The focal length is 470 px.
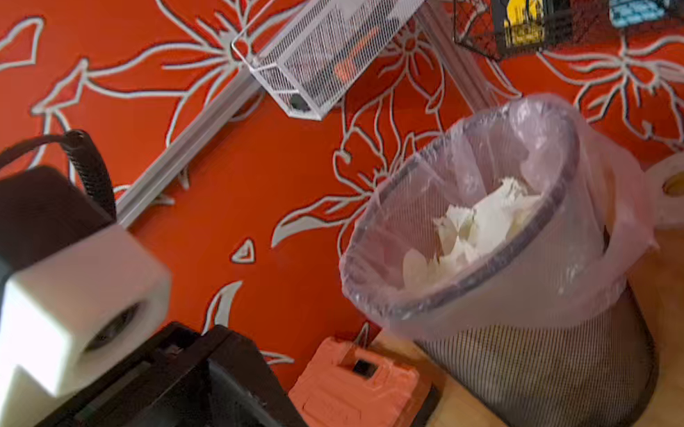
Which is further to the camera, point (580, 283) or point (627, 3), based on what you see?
point (627, 3)

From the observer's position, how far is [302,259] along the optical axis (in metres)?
0.81

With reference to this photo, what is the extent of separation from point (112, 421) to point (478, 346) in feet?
0.89

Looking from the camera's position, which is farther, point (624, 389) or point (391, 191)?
point (391, 191)

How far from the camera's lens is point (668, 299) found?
47.6 cm

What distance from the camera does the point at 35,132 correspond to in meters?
0.66

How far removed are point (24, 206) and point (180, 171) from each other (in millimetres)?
630

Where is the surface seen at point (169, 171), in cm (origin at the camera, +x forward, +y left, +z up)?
(70.5, 23.7, 5.1)

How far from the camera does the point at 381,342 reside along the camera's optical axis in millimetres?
796

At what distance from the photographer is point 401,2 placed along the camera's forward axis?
65.6 cm

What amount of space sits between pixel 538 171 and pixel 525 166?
1.8 cm

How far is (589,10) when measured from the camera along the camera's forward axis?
389 millimetres

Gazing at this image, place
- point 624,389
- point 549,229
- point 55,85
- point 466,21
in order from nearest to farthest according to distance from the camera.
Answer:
point 549,229, point 624,389, point 55,85, point 466,21

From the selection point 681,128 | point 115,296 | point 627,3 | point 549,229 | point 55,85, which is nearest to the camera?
point 115,296

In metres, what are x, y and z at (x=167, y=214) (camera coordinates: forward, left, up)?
(0.728, 0.250, -0.006)

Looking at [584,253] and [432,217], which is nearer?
[584,253]

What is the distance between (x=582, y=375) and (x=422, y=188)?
242 millimetres

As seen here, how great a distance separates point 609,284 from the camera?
1.094ft

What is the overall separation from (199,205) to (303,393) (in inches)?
12.60

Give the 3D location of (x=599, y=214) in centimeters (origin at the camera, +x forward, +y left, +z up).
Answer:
(33.2, -19.4, -0.1)

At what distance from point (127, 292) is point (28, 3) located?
668 millimetres

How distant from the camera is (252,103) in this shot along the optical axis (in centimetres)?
75.3

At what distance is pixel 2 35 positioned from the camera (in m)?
0.64
